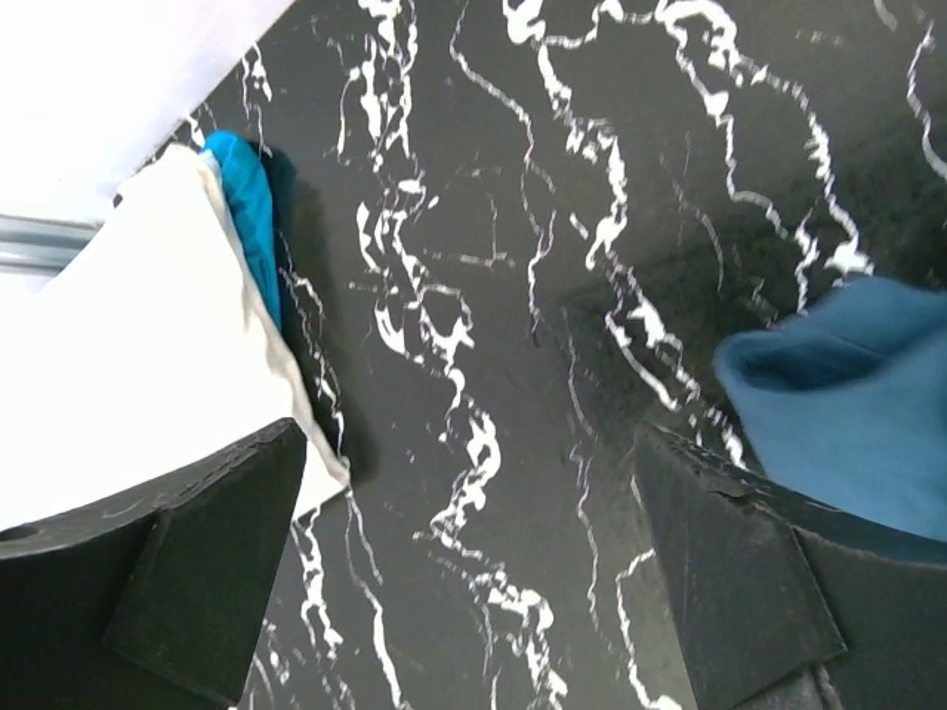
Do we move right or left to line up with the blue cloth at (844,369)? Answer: Right.
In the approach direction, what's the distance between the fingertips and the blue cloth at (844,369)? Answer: Around 0.03m.
